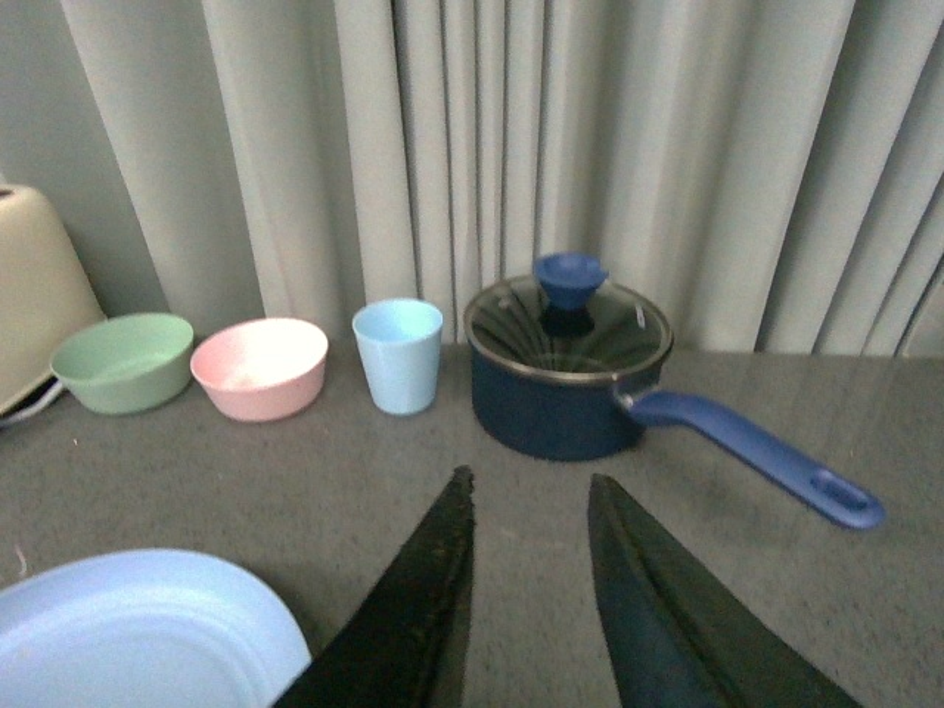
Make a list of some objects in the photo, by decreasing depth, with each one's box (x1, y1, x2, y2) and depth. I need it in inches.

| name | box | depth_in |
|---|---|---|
| green bowl | [50, 313, 193, 414] | 22.6 |
| pink bowl | [190, 319, 327, 422] | 22.5 |
| light blue cup | [353, 298, 442, 416] | 21.7 |
| cream toaster | [0, 184, 105, 414] | 20.8 |
| white curtain | [0, 0, 944, 355] | 20.1 |
| blue saucepan | [465, 254, 885, 528] | 18.5 |
| white plate | [0, 549, 311, 708] | 12.9 |

